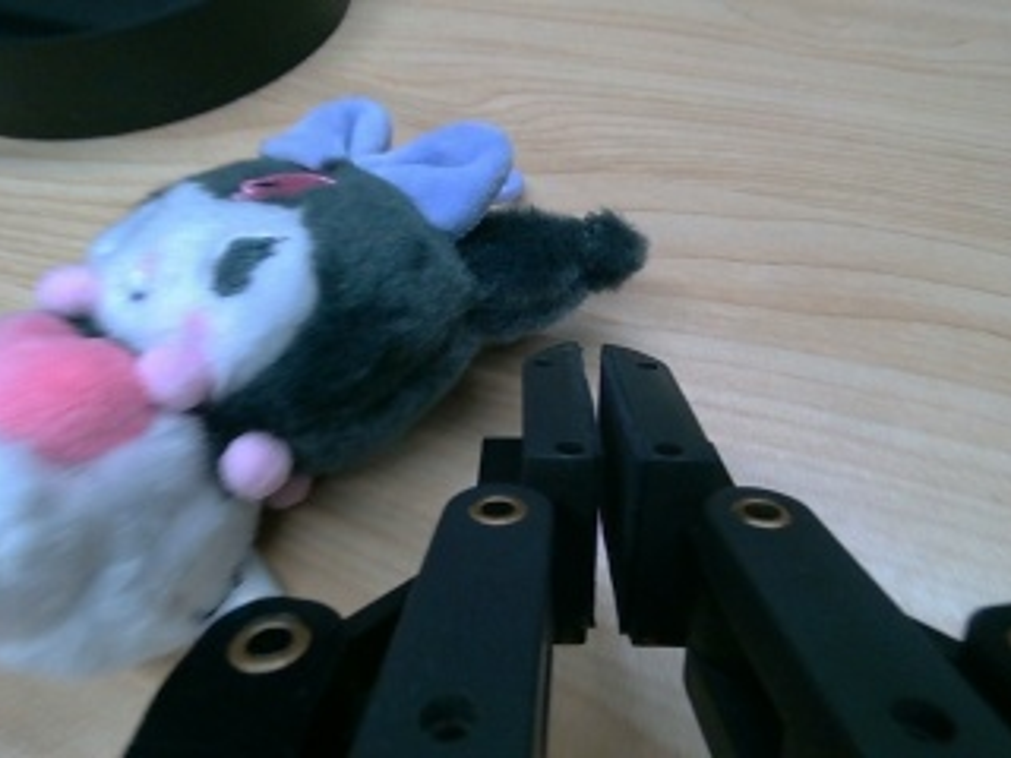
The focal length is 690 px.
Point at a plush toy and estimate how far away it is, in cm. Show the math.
Pixel: (308, 282)
Endpoints: (155, 398), (509, 154)
Size in pixels = √((509 - 155)² + (398 - 154)²) = 430 px
Real size ≈ 7.3 cm
Depth = focal length · real size / size in pixels = 690 · 7.3 / 430 = 11.7 cm
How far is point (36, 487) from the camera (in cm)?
8.2
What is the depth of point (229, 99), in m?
0.210
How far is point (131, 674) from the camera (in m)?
0.117
